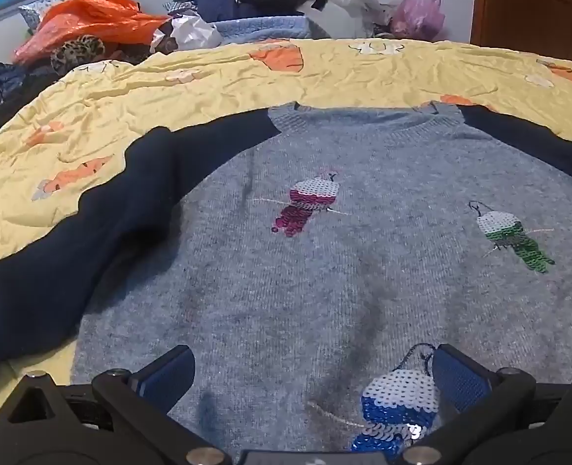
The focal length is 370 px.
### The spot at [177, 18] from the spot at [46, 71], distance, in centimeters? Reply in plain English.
The distance separating the spot at [177, 18] and the spot at [46, 71] is roughly 34.9 cm.

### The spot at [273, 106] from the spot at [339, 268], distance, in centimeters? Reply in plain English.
The distance separating the spot at [273, 106] and the spot at [339, 268] is roughly 27.3 cm.

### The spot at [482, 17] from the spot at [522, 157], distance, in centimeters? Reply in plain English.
The distance separating the spot at [482, 17] and the spot at [522, 157] is roughly 218.5 cm.

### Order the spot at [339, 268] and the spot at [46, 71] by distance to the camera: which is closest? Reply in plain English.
In this photo, of the spot at [339, 268] and the spot at [46, 71], the one closer to the camera is the spot at [339, 268].

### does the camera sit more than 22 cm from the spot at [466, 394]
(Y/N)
N

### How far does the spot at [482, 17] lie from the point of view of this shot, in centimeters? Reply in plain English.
The depth of the spot at [482, 17] is 176.5 cm.

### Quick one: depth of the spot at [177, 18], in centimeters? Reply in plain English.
The z-distance from the camera to the spot at [177, 18] is 79.6 cm.

